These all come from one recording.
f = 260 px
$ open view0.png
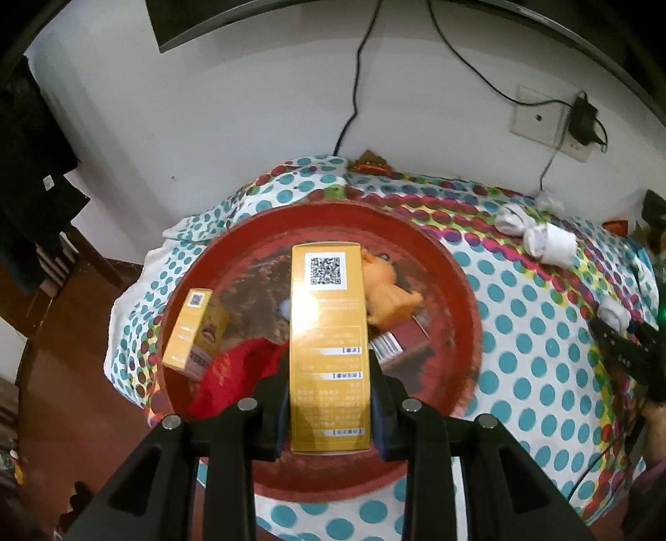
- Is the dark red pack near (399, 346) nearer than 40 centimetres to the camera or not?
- yes
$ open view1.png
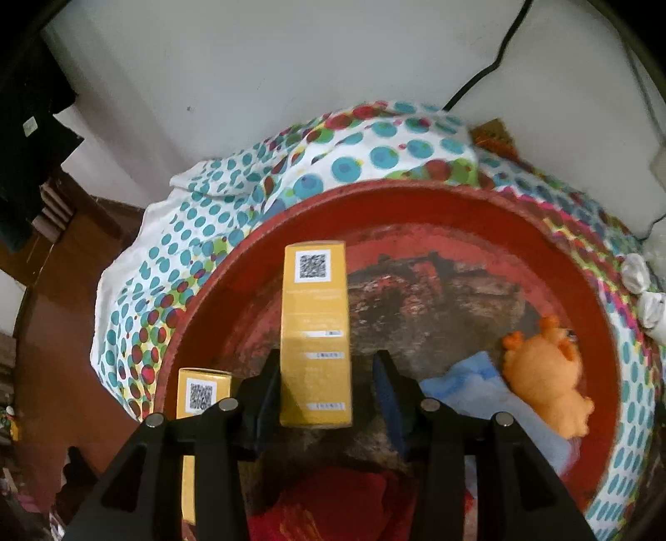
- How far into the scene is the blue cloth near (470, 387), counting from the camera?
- 11.3 centimetres
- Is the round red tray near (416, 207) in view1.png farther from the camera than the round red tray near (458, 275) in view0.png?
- no
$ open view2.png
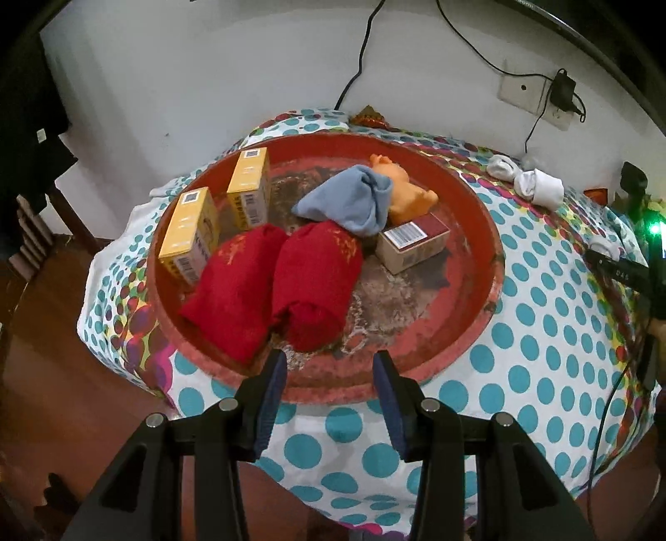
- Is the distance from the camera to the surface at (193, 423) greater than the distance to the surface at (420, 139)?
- no
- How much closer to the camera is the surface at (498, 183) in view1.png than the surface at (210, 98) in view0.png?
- 15.0 centimetres
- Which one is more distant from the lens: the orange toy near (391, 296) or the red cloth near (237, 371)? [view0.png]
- the orange toy
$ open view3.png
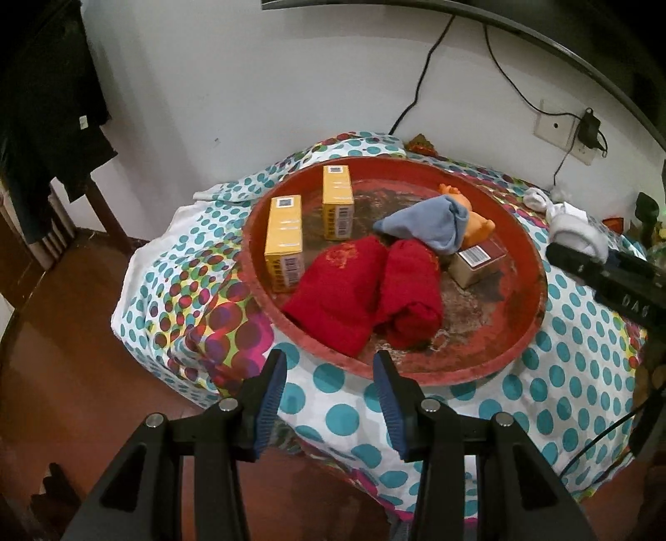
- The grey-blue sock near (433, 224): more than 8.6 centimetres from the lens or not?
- yes
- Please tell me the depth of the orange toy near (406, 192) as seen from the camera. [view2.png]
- 20.7 centimetres
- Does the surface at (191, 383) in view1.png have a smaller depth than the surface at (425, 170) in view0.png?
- yes
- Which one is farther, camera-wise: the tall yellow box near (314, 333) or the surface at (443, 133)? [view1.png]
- the surface at (443, 133)
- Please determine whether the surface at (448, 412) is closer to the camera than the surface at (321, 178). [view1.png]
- yes
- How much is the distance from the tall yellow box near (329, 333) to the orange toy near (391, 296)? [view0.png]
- 13.2 centimetres
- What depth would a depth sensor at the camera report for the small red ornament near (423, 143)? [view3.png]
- 42.4 centimetres
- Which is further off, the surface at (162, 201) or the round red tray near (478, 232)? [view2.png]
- the surface at (162, 201)
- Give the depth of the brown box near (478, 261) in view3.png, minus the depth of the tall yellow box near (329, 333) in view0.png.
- 12.3 centimetres
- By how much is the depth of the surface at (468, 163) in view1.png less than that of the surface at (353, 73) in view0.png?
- 9.2 centimetres
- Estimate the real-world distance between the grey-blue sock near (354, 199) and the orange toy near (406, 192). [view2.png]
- 5.8 centimetres
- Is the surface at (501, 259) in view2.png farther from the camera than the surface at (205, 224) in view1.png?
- no
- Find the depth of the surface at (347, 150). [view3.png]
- 38.4 centimetres
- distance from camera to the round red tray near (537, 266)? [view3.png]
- 20.6 centimetres
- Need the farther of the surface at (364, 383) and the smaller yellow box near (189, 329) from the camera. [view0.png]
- the smaller yellow box near (189, 329)
